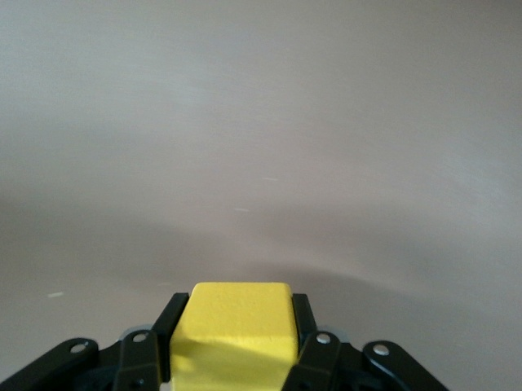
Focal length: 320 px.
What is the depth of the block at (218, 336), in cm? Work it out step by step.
Actual span ≈ 4.7 cm
Endpoints: (172, 336), (297, 336)
Apparent span = 297 − 172 = 125 px
Distance from the camera = focal length × actual span ÷ apparent span = 320 × 4.7 ÷ 125 = 12.0 cm
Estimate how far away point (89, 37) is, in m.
0.255
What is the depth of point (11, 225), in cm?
28.2
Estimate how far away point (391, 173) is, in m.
0.248
